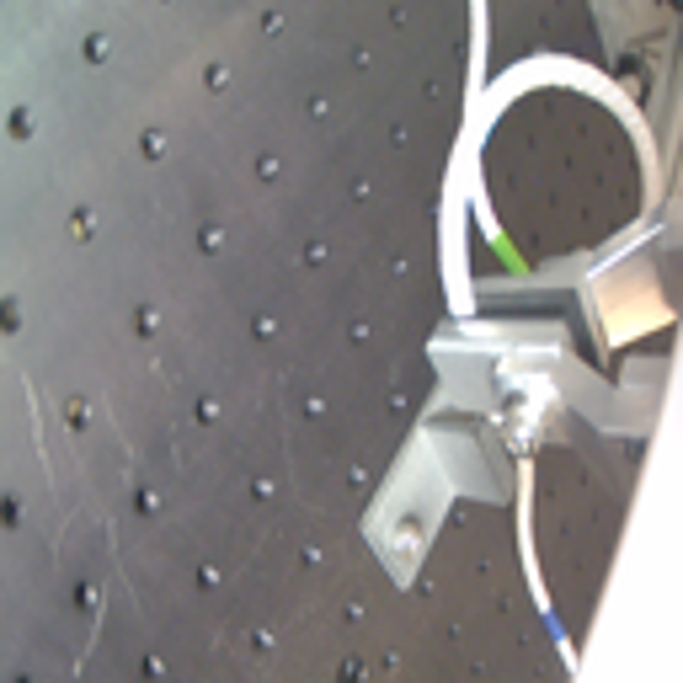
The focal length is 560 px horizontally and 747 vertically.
Prompt: the depth at pixel (445, 477), in centimetres?
Response: 20.2 cm.

Prompt: distance from pixel (381, 173) to pixel (445, 477), in centimetres?
Response: 8.6 cm.

Prompt: Between pixel (216, 296) and pixel (381, 173), how much farther out is the latter, in centimetres?
Response: 3.7 cm.

Prompt: Pixel (418, 344) is how far from the camera, in centimetres?
Response: 19.7 cm.

Prompt: Estimate the distance from the camera to pixel (290, 93). In centimetres, please.
Response: 16.4 cm.

Prompt: What's the z-distance of pixel (109, 157) from the camera, in centimetres?
Response: 13.1 cm.

